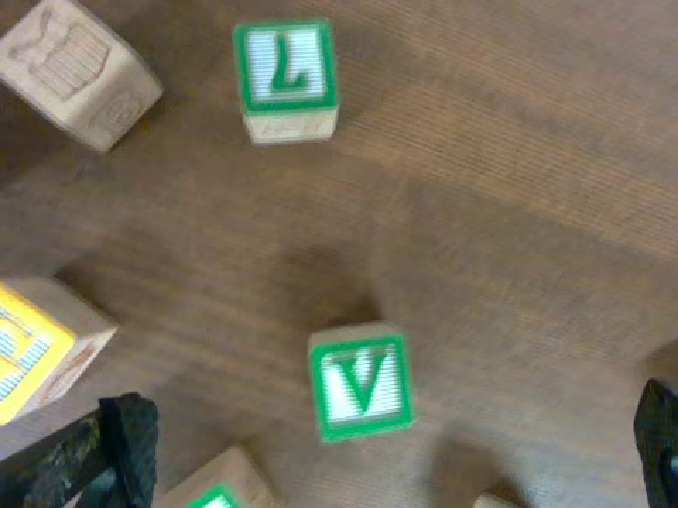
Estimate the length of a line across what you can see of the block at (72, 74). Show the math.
Real size ≈ 3.2 cm
Edges: (40, 112), (110, 31)
Size in the image = √((110 - 40)² + (112 - 31)²) = 107 px
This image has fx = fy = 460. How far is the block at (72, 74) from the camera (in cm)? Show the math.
Distance = focal length × real size / size in the image = 460 × 3.2 / 107 = 13.8 cm
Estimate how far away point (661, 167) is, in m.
0.199
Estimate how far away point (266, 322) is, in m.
0.171
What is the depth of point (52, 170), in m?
0.162
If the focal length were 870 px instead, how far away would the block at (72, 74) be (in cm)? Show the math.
Distance = focal length × real size / size in the image = 870 × 3.2 / 107 = 26.0 cm
